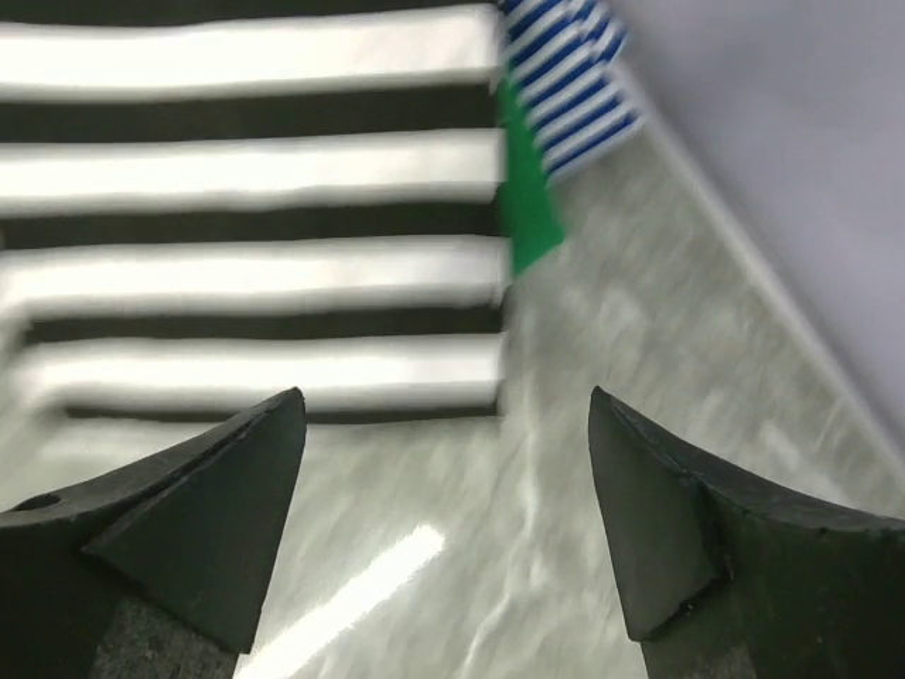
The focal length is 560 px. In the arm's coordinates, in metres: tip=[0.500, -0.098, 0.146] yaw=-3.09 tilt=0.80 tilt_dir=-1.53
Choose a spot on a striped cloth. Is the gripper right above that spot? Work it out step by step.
Striped cloth: at (563, 45)
Going straight down, the gripper lands at: (451, 353)
Error right in the picture ≈ 0.049 m
Error up in the picture ≈ 0.137 m
Picture right, in the arm's axes = (cos(yaw), sin(yaw)) = (cos(-3.09), sin(-3.09)) = (-0.999, -0.052)
Picture up, in the arm's axes = (-sin(yaw), cos(yaw)) = (0.052, -0.999)
Move = error right × picture right + error up × picture up = 0.049 × (-0.999, -0.052) + 0.137 × (0.052, -0.999) = (-0.042, -0.139) m
Goal = tip + move = (0.500, -0.098) + (-0.042, -0.139) = (0.458, -0.237) m
Distance to move = √((-0.042)² + (-0.139)²) = 0.145 m
Lined up (within 0.02 m)? 0.145 ≥ 0.02, so no
